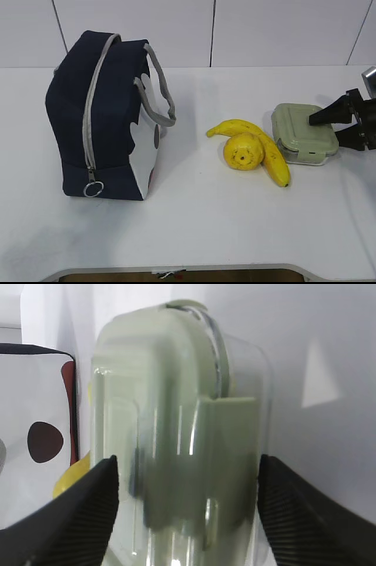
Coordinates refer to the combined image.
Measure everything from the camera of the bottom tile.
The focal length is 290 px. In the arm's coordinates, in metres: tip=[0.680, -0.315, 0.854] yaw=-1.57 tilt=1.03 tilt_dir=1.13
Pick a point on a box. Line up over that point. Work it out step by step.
Box: pixel (179, 443)
Going straight down, the gripper lands at: (186, 475)
Offset right in the image: about 0.020 m, after correcting for the viewing angle (in raw pixels, the point is left of the landing spot)
Offset up in the image: about 0.018 m
Image right, in the arm's axes = (cos(yaw), sin(yaw)) = (cos(-1.57), sin(-1.57)) = (0.001, -1.000)
Image up, in the arm's axes = (-sin(yaw), cos(yaw)) = (1.000, 0.001)
Move = offset right * image right + offset up * image up = 0.020 * (0.001, -1.000) + 0.018 * (1.000, 0.001) = (0.018, -0.020) m
Goal = tip + move = (0.680, -0.315) + (0.018, -0.020) = (0.698, -0.335) m
Distance to move = sqrt(0.018^2 + (-0.020)^2) = 0.027 m
Already lined up (within 0.02 m)? 0.027 >= 0.02, so no
